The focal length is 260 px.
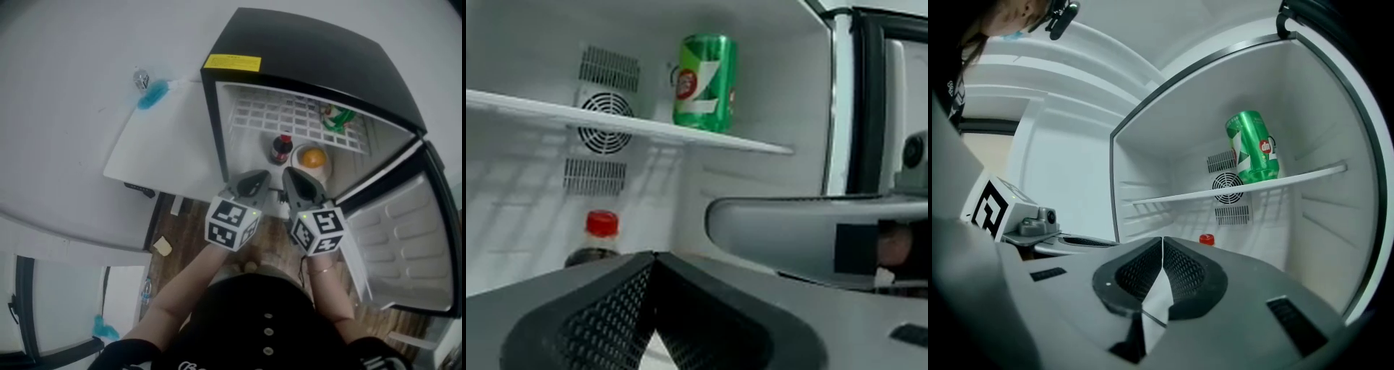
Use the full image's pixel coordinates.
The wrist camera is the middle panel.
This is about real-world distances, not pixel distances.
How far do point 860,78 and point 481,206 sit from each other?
458 mm

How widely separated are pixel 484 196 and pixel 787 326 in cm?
31.3

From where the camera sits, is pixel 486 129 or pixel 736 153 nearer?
pixel 486 129

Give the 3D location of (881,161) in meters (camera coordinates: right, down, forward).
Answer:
(0.206, -0.018, 0.277)

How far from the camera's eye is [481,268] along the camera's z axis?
0.257 m

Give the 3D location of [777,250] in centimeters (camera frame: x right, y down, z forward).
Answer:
(2.7, 2.3, 9.1)

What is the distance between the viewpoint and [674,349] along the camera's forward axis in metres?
0.106

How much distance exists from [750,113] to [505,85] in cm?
31.9

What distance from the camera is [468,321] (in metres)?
0.052

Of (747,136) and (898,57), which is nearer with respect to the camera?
(898,57)

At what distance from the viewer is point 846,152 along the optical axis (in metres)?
0.295

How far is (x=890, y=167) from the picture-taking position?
273 mm

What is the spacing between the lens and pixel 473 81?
20.5cm

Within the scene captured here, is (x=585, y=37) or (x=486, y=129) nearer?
(x=486, y=129)

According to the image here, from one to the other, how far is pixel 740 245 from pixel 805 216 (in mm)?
24

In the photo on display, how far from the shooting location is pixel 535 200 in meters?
0.289

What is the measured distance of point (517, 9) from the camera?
0.212 m
